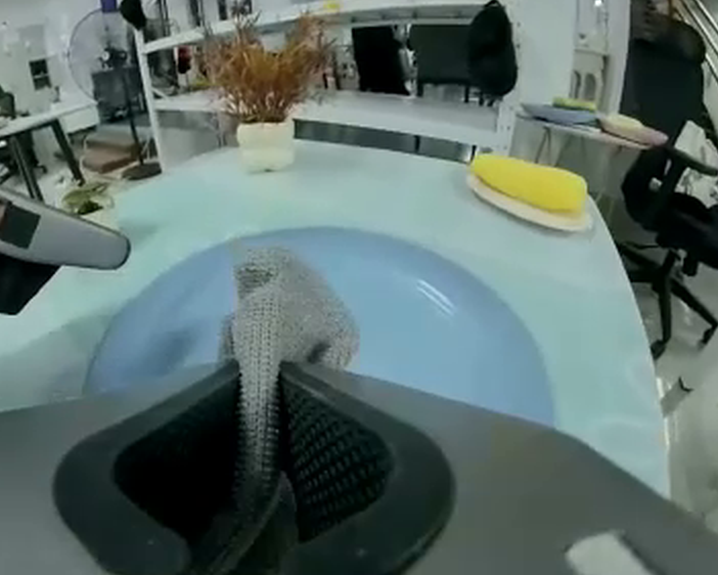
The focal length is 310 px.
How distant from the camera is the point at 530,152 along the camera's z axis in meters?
0.970

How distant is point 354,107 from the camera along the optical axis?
1.114 meters

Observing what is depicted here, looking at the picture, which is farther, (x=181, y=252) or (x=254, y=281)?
(x=181, y=252)

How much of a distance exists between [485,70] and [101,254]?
38.67 inches

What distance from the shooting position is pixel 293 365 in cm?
10.5

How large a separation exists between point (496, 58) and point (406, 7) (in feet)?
1.118

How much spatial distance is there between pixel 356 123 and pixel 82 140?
3783mm

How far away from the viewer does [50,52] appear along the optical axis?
1790mm

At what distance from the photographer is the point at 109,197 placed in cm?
24.3

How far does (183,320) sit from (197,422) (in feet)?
0.500

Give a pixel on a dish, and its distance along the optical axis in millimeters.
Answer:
(534, 213), 364 millimeters

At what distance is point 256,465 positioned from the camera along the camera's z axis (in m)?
0.098

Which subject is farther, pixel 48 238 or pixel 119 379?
pixel 119 379

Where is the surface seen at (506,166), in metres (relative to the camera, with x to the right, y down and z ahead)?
(0.205, -0.150, 0.399)

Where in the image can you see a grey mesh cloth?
[273, 322]

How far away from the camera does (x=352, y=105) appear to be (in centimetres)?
113.5

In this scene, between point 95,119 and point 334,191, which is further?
point 95,119

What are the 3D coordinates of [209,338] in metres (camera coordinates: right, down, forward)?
(-0.102, 0.040, 0.205)

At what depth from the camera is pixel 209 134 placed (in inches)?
83.24

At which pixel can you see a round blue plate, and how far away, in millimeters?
(449,312), 230 millimeters
